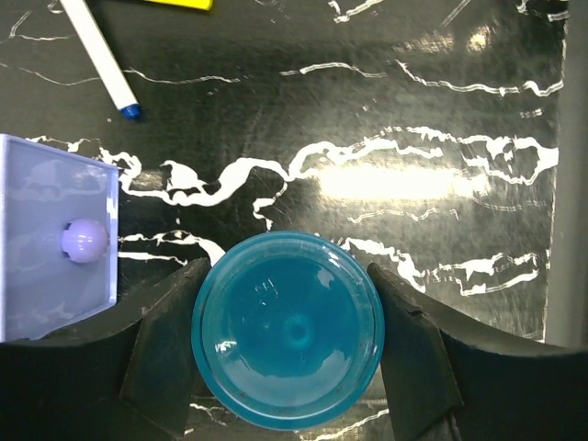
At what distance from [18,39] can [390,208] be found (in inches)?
8.38

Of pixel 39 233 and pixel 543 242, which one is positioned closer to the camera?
pixel 39 233

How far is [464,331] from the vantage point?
0.079 meters

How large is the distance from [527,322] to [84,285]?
0.754ft

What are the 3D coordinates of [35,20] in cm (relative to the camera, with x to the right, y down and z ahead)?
(-13.4, -10.5, 18.3)

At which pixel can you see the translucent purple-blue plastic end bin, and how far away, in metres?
[46,203], 0.134 metres

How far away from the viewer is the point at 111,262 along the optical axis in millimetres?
188

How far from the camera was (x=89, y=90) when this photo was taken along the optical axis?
0.186 m

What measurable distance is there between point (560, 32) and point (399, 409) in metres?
0.207

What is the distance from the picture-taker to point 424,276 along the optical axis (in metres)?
0.194

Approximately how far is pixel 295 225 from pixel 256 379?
94 millimetres

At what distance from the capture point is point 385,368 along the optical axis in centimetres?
12.0

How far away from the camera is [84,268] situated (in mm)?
163

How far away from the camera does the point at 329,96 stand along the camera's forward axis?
0.187 m

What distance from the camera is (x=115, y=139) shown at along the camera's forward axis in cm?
18.8

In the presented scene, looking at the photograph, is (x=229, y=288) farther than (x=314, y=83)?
No

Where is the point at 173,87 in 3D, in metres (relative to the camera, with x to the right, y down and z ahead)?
(-0.064, -0.071, 0.186)

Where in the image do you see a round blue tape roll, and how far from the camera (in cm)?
(287, 344), 11.5 cm
